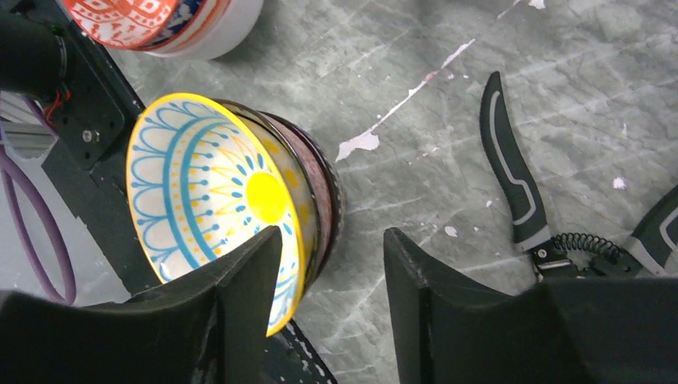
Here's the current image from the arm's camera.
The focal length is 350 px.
lens-to-spot at pixel (242, 254) distance (centimeters) ... 10.7
farther one between the spot at pixel (39, 134) and the spot at pixel (436, 216) ... spot at pixel (39, 134)
line length the spot at pixel (39, 134) to the spot at pixel (382, 366) (centimeters) ... 37.3
closest between the spot at pixel (34, 215) and the spot at pixel (483, 246) ... spot at pixel (483, 246)
the spot at pixel (381, 250) depth (from camera) (centimeters) ... 23.6
